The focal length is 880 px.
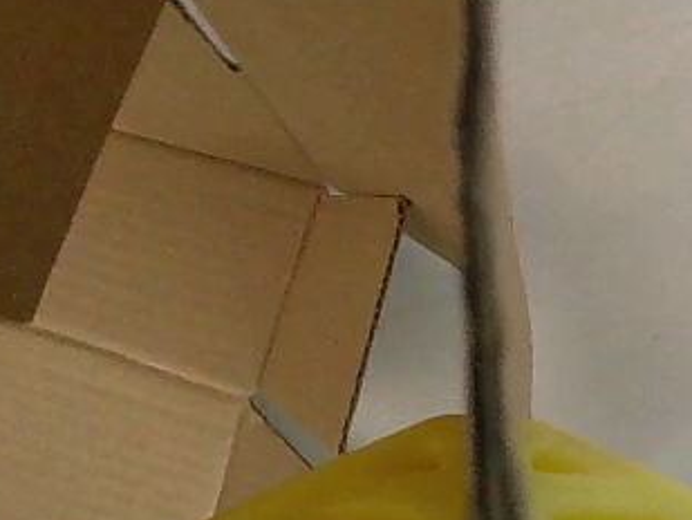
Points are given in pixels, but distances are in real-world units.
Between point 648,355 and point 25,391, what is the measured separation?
0.134m

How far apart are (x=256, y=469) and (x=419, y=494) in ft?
0.385

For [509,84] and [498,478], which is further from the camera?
[509,84]

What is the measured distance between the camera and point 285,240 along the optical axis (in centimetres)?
19.2

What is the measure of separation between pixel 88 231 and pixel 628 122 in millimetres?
121

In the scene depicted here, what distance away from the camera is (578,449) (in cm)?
8.4

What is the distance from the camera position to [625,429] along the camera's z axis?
187 mm

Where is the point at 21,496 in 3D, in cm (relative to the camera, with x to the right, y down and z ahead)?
(-6.7, 4.9, 20.3)

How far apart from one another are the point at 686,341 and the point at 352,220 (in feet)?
0.248

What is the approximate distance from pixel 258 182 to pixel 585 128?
0.073 m

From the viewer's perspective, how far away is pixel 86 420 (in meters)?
0.200

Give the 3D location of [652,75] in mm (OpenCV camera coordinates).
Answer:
(68, -40, 185)

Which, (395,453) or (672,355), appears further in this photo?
(672,355)

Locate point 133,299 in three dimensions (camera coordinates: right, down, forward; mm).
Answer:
(-45, 8, 199)

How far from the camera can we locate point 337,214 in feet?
0.616

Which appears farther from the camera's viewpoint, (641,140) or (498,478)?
(641,140)

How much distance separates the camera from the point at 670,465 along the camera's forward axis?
0.606ft

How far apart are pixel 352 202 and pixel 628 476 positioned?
11.4 cm

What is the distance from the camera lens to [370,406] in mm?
203

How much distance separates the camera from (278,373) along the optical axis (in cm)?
18.9

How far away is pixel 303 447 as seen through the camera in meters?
0.188
